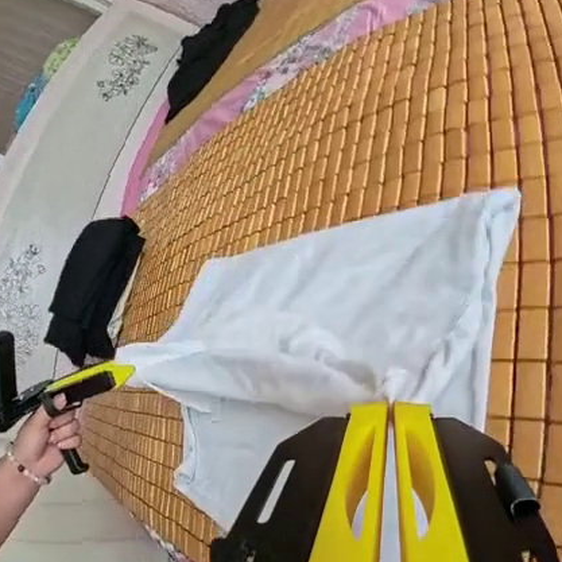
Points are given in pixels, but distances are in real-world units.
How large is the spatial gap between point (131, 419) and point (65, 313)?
34.0 centimetres

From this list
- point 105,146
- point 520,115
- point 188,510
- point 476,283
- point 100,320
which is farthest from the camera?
point 105,146

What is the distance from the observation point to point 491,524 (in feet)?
0.183

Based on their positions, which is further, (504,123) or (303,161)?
(303,161)

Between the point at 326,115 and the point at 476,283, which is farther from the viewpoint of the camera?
the point at 326,115

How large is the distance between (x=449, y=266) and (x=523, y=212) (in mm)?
76

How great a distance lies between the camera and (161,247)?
87.8 centimetres

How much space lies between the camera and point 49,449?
16.29 inches

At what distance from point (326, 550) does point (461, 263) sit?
225 millimetres

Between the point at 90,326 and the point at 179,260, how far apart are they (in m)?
0.304

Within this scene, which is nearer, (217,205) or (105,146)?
(217,205)

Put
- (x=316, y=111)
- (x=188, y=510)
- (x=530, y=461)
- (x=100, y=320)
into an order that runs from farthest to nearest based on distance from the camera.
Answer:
(x=100, y=320)
(x=316, y=111)
(x=188, y=510)
(x=530, y=461)

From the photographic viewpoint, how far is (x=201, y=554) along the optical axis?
40.6 cm

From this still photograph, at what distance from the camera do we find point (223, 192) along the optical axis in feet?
2.322

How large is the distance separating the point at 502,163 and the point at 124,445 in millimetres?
795

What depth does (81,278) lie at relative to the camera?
2.935 ft

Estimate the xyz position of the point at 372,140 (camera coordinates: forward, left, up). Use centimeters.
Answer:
(43.0, -9.5, 16.5)

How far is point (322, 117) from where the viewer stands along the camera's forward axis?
1.746 feet

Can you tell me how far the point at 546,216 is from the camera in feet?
0.771

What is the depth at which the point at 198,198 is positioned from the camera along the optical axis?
2.601 ft

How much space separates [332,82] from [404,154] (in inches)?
10.20

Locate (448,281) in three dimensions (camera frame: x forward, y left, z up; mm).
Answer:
(245, -112, 4)

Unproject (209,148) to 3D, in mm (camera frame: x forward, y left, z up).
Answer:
(881, 169, 302)
